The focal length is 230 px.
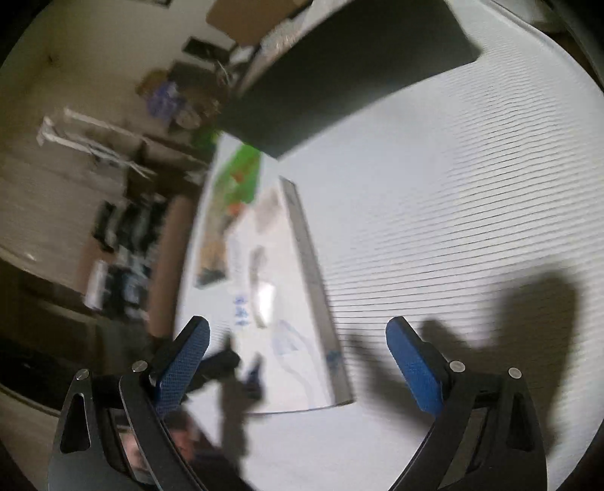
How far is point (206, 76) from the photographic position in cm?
147.5

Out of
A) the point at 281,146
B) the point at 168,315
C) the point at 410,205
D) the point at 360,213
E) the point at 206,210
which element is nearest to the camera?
the point at 410,205

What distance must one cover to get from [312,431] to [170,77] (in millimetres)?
2204

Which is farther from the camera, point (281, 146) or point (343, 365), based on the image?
point (281, 146)

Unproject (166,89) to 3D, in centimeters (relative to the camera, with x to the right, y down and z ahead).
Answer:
(-107.9, -134.3, 135.7)

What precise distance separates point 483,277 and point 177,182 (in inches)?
50.43

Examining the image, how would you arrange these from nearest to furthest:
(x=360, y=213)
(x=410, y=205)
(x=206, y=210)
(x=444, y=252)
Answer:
(x=444, y=252), (x=410, y=205), (x=360, y=213), (x=206, y=210)

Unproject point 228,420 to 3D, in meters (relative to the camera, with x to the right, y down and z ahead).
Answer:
(-0.108, 0.273, 0.289)

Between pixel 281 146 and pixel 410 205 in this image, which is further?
pixel 281 146

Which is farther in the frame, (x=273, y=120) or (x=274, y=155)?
(x=274, y=155)

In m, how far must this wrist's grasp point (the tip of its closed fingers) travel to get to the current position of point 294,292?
0.095

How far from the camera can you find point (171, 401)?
0.065m

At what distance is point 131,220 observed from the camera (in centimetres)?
103.9

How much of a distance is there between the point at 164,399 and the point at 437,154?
0.239m

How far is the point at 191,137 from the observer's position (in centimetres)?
173.4

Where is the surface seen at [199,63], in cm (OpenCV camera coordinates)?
(-81.0, -157.5, 134.6)

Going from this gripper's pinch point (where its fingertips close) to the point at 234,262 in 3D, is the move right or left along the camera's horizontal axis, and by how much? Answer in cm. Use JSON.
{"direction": "left", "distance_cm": 9.4}

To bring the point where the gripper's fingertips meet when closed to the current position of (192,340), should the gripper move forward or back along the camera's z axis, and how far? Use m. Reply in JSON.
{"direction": "back", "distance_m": 0.039}

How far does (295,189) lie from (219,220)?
242 mm

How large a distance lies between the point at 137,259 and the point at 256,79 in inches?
46.52

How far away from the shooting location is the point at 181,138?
173.2 cm

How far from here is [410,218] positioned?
0.561 ft

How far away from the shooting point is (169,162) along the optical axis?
147.6 centimetres

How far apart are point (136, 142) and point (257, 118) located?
1.459 metres

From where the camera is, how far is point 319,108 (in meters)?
0.251

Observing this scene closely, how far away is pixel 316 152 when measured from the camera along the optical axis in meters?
0.291

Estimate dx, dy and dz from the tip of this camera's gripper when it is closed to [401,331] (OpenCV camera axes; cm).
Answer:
(4.8, 0.1, -3.4)
